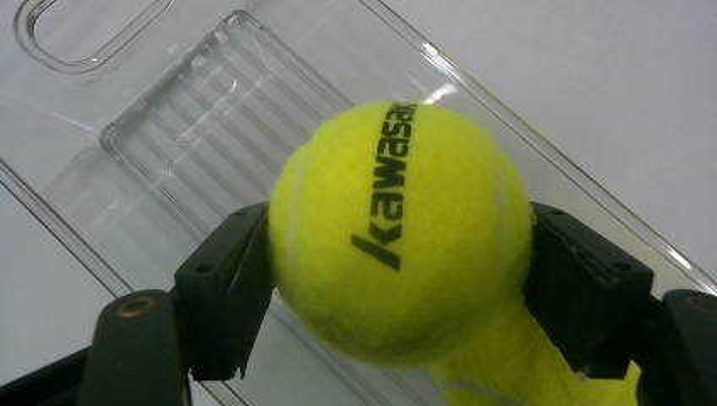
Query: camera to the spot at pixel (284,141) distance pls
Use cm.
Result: Approximately 16.7cm.
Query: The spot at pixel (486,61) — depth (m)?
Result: I'd say 0.175m.
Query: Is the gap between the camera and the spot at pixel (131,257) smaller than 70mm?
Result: nope
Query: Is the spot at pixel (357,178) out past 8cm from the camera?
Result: nope
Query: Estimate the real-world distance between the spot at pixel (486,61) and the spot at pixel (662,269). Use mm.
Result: Looks like 124mm.
